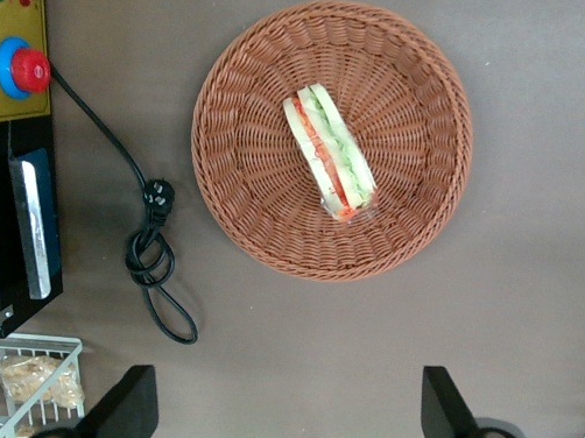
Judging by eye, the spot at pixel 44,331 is 646 mm from the camera.
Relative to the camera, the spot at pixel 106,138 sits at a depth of 550 mm.
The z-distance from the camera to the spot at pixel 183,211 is 570 mm.
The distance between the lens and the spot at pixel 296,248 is 534 mm.
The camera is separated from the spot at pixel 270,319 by 606 mm.
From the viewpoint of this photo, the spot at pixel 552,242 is 534 mm away.
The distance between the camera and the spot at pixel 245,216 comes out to 526 mm.
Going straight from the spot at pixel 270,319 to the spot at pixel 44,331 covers 316 mm.
